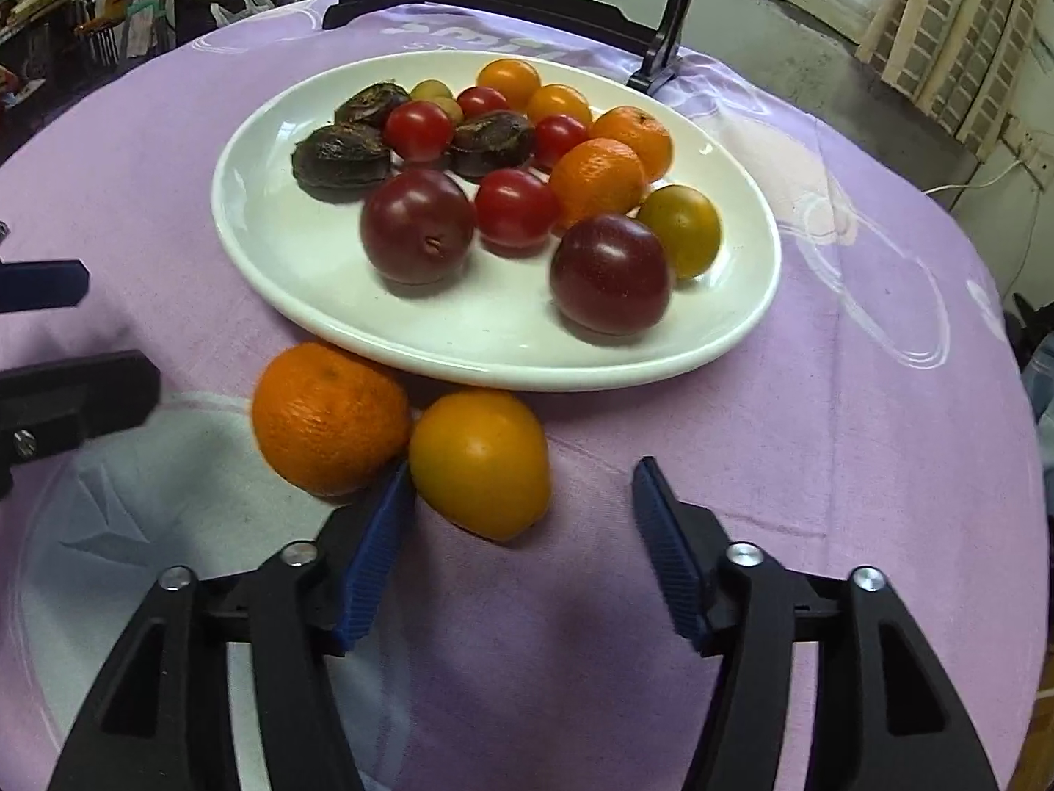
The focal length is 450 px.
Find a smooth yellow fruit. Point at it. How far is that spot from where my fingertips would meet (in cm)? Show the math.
Where the fingertips would meet: pixel (528, 476), depth ≈ 12.9 cm
Smooth yellow fruit: pixel (480, 461), depth ≈ 10.5 cm
Forward = object depth − fingertip depth = 10.5 − 12.9 = -2.4 cm
Right of the fingertips ≈ -1.2 cm
Down from the fingertips ≈ -1.0 cm
Distance = √(forward² + right² + down²) = √((-2.4)² + (-1.2)² + (-1.0)²) = 2.9 cm
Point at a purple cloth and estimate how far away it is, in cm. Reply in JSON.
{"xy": [853, 439], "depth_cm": 15.8}
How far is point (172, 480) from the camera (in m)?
0.109
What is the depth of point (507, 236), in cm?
16.4
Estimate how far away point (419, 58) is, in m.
0.240
